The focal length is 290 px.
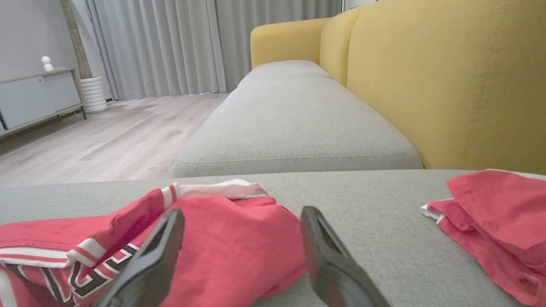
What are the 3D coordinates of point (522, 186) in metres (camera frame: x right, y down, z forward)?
(0.226, 0.030, 0.279)

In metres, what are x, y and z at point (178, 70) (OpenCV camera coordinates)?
(-1.191, -1.035, 3.655)

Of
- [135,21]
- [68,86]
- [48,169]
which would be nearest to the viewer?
[48,169]

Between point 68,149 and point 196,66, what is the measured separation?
2076 mm

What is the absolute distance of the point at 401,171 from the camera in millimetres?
460

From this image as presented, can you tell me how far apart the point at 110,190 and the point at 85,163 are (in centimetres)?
150.6

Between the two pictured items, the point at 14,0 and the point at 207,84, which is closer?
the point at 14,0

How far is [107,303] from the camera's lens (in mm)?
61

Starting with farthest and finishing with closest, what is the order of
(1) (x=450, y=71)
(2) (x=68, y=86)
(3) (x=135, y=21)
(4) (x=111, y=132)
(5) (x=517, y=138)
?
(3) (x=135, y=21) > (2) (x=68, y=86) > (4) (x=111, y=132) > (1) (x=450, y=71) > (5) (x=517, y=138)

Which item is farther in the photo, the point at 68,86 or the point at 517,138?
the point at 68,86

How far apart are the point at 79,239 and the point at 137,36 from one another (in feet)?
12.974

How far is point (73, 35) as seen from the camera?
114.24 inches

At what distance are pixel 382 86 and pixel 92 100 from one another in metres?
3.079

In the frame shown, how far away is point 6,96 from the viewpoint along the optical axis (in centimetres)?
192.5

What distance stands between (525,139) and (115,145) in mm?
2056

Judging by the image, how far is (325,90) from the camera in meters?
1.164

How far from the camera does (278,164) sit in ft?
2.050

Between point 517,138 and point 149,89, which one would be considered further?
point 149,89

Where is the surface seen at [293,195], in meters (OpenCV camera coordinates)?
(0.026, 0.054, 0.374)

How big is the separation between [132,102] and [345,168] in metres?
3.451

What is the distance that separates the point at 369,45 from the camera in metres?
1.185

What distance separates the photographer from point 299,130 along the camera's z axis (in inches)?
27.87

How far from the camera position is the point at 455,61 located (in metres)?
0.589
